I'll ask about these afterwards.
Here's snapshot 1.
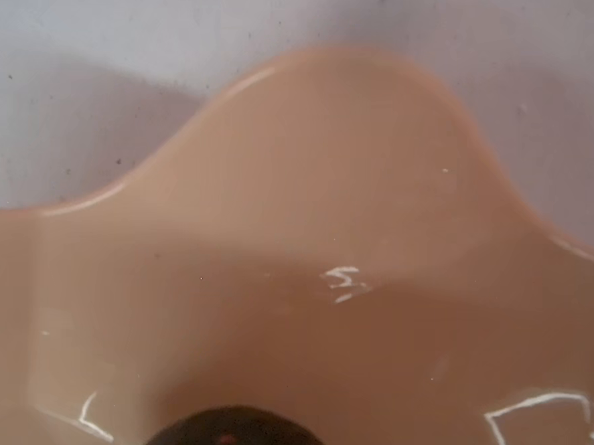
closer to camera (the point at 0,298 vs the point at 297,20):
The point at 0,298.
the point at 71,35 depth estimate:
5.5 inches.
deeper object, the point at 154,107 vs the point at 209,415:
The point at 154,107.
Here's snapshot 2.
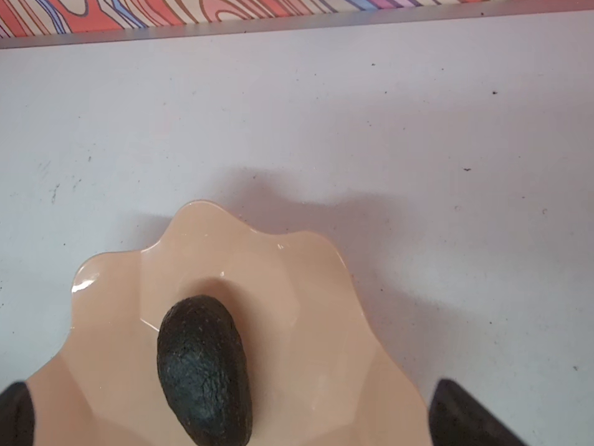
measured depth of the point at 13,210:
16.8 inches.
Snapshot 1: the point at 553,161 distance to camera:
5.7 inches.
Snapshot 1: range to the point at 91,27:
5.5 inches.
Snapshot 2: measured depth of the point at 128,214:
15.5 inches.
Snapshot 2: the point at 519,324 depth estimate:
11.9 inches.
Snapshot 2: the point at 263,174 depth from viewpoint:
15.0 inches.
